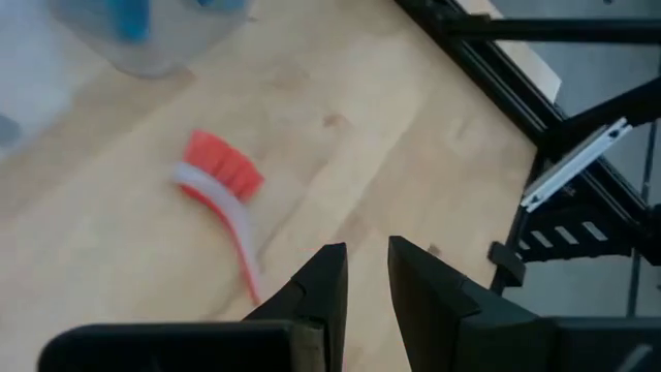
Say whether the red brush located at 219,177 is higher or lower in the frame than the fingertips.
Higher
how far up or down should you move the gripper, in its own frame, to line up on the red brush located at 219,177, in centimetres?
2.8 cm down
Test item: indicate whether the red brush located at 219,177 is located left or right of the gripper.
Left
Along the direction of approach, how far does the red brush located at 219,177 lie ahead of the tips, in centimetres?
16.2 cm
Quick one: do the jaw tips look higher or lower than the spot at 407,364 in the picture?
Higher
